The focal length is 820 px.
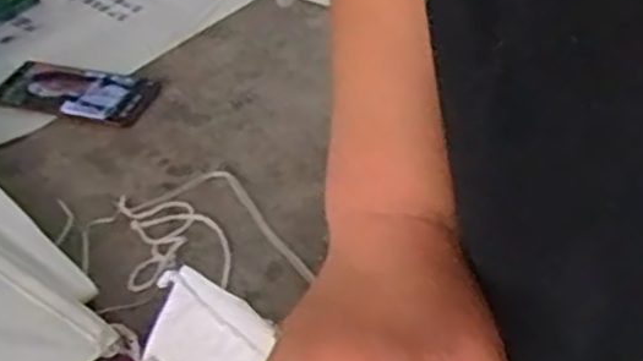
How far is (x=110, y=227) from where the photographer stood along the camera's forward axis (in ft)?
2.195

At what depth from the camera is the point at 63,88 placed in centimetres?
79.4

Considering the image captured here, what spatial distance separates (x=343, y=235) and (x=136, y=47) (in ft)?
2.014

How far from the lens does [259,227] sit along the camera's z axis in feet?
2.178

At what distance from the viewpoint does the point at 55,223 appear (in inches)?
26.39

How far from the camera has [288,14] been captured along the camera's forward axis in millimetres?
920

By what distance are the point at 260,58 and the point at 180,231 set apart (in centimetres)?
25.7

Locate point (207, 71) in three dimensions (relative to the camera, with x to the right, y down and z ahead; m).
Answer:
(-0.114, -0.109, 0.827)

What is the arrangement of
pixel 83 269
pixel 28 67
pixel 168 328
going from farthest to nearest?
pixel 28 67, pixel 83 269, pixel 168 328

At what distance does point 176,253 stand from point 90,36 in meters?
0.343

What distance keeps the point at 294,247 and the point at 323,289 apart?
1.011ft

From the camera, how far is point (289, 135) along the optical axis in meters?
0.753

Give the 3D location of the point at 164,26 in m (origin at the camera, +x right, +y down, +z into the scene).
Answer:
(-0.172, -0.169, 0.907)

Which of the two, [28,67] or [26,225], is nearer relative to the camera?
[26,225]

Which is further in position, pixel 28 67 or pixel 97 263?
pixel 28 67

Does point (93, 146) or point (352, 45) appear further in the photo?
point (93, 146)

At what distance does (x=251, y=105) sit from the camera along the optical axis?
78.7 centimetres

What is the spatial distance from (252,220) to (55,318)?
174mm

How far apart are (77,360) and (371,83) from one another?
0.305m

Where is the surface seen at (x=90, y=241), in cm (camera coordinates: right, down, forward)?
(-18.5, 4.9, 65.7)

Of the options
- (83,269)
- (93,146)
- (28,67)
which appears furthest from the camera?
(28,67)

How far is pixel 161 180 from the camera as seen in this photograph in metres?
0.713

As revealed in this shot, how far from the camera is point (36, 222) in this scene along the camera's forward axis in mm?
664
